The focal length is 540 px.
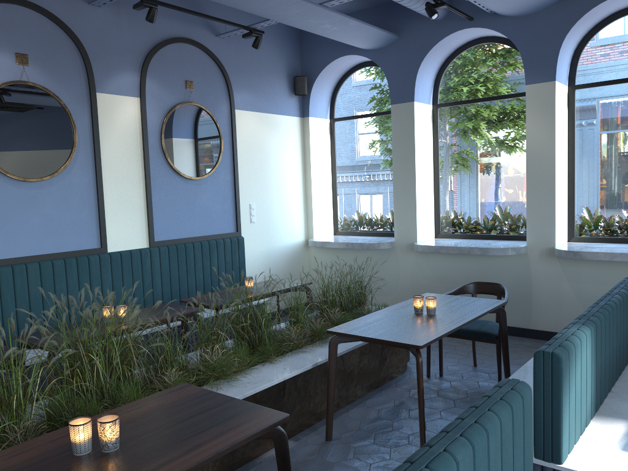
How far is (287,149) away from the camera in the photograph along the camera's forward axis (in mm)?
7316

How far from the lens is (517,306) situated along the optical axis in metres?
5.92

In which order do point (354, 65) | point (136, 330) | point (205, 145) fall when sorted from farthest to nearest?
1. point (354, 65)
2. point (205, 145)
3. point (136, 330)

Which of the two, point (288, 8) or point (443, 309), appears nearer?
point (443, 309)

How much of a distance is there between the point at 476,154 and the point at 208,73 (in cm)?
330

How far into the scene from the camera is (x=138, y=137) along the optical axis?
5534 millimetres

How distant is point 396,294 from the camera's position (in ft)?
22.5

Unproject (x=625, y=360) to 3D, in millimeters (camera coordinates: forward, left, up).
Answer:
(3532, -2025, -814)

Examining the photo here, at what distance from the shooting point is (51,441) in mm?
2104

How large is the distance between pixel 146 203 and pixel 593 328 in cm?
433

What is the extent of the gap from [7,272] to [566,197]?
18.1 ft

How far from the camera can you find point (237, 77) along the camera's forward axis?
6573 millimetres

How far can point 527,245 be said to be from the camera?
5.79 m

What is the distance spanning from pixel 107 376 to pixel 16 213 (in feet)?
7.58

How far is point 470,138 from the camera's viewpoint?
6594 mm

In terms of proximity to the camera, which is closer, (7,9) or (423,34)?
(7,9)

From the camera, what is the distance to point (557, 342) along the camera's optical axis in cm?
247

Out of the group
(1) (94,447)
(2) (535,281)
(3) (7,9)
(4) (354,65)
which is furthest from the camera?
(4) (354,65)

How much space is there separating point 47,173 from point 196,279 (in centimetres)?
193

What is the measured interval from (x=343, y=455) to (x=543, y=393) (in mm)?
1514

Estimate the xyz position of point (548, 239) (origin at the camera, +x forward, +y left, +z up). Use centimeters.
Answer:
(566, -244, -4)

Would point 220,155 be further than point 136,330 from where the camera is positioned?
Yes

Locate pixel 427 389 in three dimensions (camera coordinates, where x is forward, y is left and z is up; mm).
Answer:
(4496, -935, -1275)
